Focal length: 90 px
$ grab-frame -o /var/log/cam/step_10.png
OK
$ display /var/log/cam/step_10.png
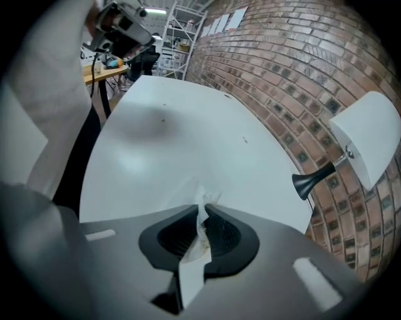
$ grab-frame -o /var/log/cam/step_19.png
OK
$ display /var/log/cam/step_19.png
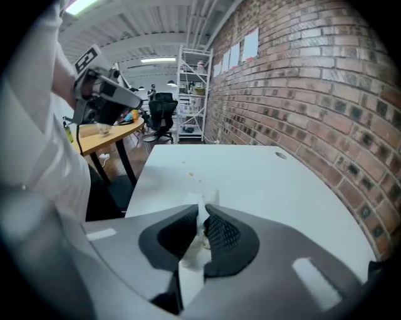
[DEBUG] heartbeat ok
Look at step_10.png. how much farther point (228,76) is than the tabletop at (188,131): 0.42 metres
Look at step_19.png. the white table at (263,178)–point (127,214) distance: 0.30 metres
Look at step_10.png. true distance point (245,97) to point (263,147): 0.44 metres
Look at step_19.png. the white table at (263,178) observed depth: 0.22 metres
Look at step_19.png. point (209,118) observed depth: 1.70 metres
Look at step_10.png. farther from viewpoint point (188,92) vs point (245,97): point (245,97)
